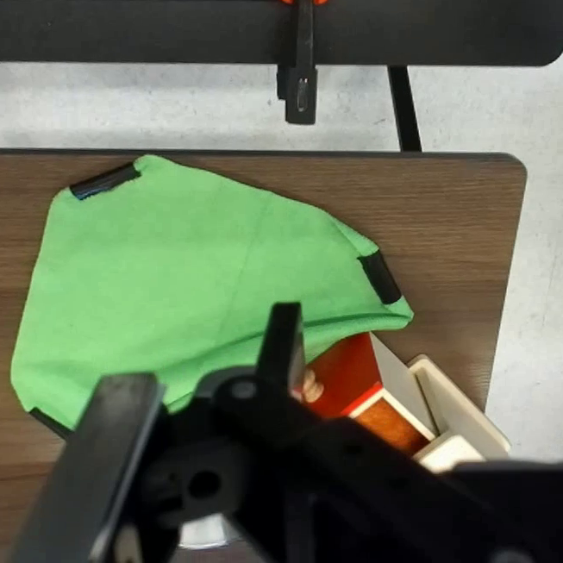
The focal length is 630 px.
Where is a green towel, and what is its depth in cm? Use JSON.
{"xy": [163, 265], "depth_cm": 48.3}
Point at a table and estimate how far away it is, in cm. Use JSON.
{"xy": [459, 213], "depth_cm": 50.0}
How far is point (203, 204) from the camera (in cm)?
46.6
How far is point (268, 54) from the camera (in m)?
0.403
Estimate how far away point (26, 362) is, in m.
0.505
